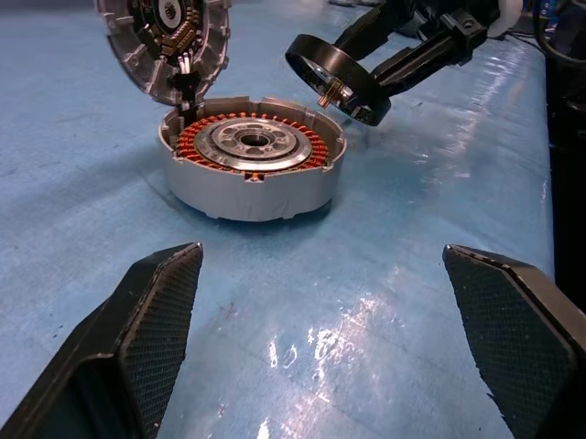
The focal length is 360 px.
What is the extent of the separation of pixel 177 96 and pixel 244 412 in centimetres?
15.2

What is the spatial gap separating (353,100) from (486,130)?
0.165m

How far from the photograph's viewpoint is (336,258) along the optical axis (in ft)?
0.533

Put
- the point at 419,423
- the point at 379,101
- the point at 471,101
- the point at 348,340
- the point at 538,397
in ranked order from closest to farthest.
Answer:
the point at 538,397 → the point at 419,423 → the point at 348,340 → the point at 379,101 → the point at 471,101

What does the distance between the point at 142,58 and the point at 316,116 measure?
0.309 ft

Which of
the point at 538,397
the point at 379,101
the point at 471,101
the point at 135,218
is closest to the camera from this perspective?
the point at 538,397

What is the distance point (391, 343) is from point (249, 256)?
0.067 meters

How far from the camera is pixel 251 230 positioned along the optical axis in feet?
0.557

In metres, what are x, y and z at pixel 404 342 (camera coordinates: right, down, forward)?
(0.040, 0.045, 0.132)

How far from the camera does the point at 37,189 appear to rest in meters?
0.171

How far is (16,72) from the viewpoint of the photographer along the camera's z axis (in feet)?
0.900

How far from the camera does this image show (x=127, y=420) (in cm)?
6.3

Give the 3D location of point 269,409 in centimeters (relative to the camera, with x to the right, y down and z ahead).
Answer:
(-0.7, 5.6, 10.7)

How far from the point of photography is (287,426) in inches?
4.09

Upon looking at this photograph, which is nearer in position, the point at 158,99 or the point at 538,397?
the point at 538,397

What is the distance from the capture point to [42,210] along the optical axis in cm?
16.0

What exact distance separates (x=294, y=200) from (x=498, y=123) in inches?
10.87

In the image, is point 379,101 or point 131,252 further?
point 379,101

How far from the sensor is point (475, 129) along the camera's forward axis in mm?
320

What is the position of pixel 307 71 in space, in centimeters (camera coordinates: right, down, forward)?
(1.0, -10.6, 25.5)

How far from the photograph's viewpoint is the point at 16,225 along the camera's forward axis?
0.495ft

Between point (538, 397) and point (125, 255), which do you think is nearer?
point (538, 397)

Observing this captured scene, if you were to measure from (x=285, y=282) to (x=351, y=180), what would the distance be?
9.6cm
